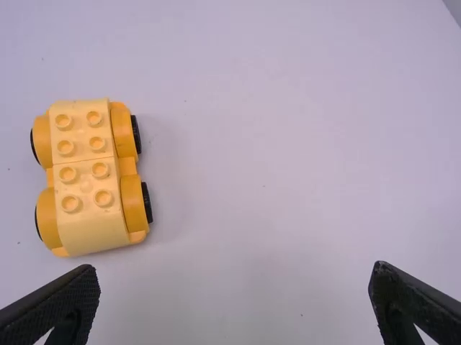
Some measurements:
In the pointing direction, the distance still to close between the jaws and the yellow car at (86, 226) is 0.050 meters.
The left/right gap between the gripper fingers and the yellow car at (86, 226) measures 0.077 meters to the left.
